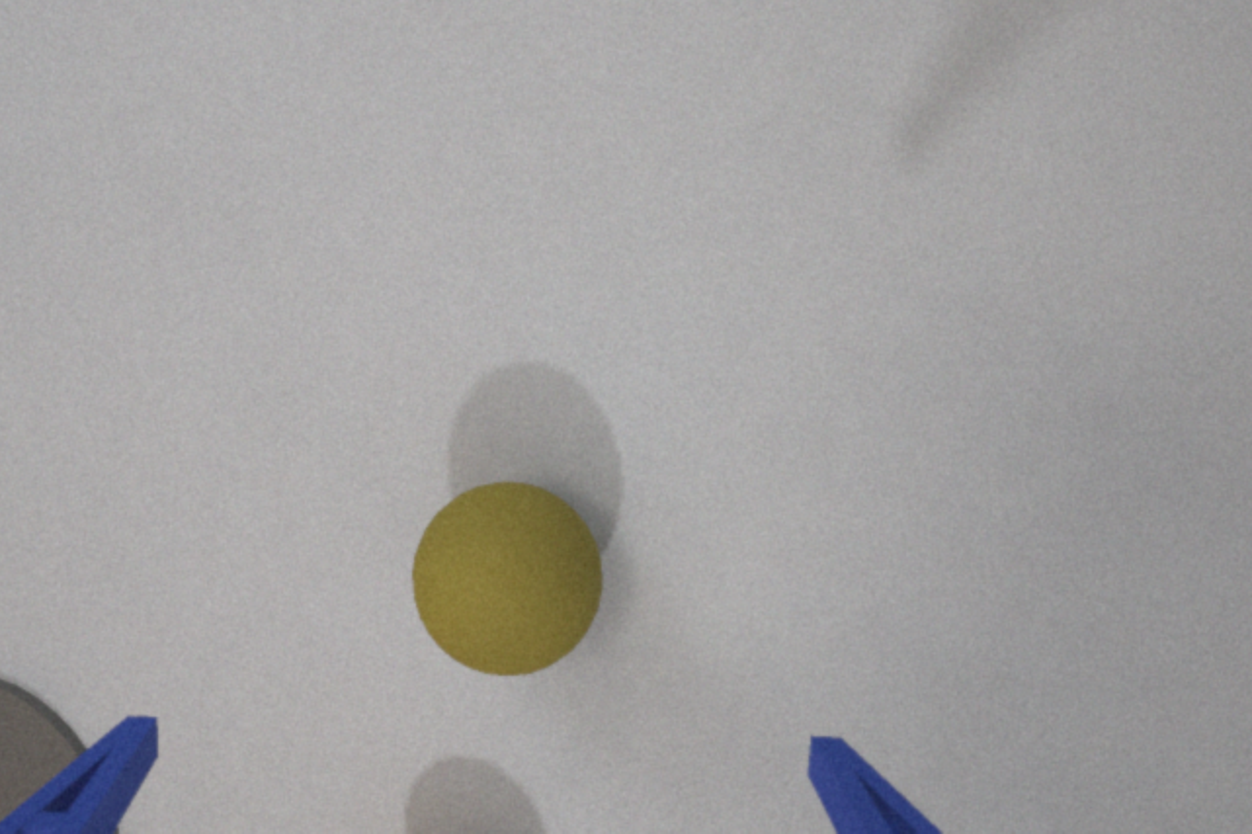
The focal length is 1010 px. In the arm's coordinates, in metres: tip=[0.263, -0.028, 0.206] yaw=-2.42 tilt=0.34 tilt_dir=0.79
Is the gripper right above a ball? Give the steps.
Ball: at (506, 579)
Going straight down, the gripper lands at: (641, 506)
Gap right in the picture ≈ -0.019 m
Gap up in the picture ≈ -0.005 m
Picture right, in the arm's axes = (cos(yaw), sin(yaw)) = (cos(-2.42), sin(-2.42)) = (-0.751, -0.661)
Picture up, in the arm's axes = (-sin(yaw), cos(yaw)) = (0.661, -0.751)
Move = gap right × picture right + gap up × picture up = -0.019 × (-0.751, -0.661) + (-0.005) × (0.661, -0.751) = (0.011, 0.016) m
Goal = tip + move = (0.263, -0.028) + (0.011, 0.016) = (0.274, -0.012) m
Distance to move = √(0.011² + 0.016²) = 0.019 m
Lined up (within 0.02 m)? 0.019 < 0.02, so yes
